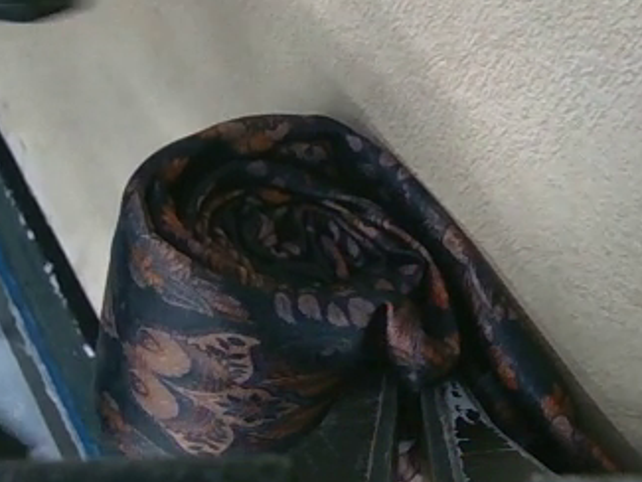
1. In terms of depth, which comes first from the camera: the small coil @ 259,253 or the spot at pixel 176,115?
the small coil @ 259,253
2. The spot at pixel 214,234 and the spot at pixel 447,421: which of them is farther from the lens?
the spot at pixel 214,234
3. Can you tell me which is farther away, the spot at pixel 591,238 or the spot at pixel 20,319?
the spot at pixel 20,319
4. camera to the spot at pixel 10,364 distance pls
48.2 centimeters
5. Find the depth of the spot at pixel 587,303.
12.2 centimeters
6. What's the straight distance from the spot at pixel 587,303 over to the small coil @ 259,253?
5.0 centimeters
